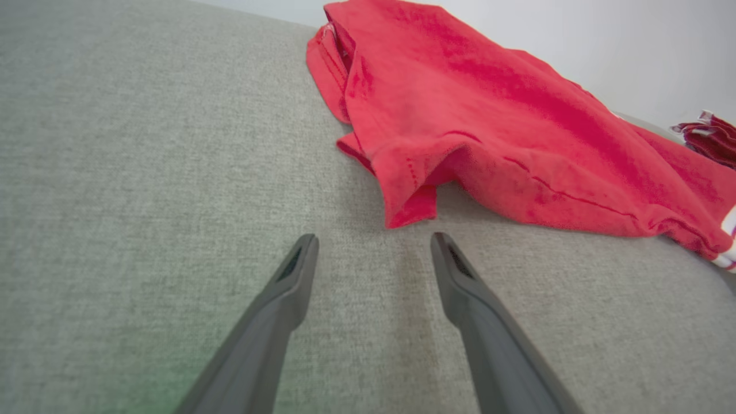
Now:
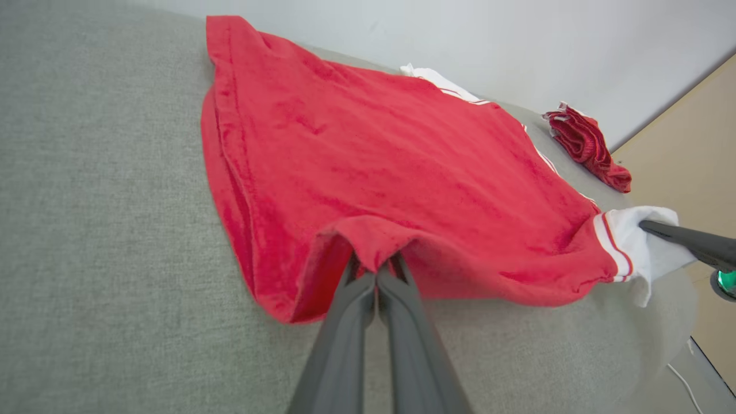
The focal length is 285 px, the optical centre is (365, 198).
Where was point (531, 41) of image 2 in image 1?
[643, 43]
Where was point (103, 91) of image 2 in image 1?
[139, 90]
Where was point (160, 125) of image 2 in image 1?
[204, 136]
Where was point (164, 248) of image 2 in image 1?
[177, 345]
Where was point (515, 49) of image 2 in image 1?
[622, 53]
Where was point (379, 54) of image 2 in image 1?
hidden
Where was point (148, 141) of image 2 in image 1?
[183, 158]
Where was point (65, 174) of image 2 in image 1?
[58, 206]
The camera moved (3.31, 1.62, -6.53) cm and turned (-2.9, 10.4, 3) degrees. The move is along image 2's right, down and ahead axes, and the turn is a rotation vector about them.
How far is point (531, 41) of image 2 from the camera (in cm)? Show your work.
Match in image 1: (643, 43)
Lens distortion: too large to triangulate
Estimated depth ≈ 66.2 cm
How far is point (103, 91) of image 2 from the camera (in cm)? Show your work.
Match in image 1: (139, 90)
Lens distortion: too large to triangulate
Estimated depth ≈ 17.5 cm
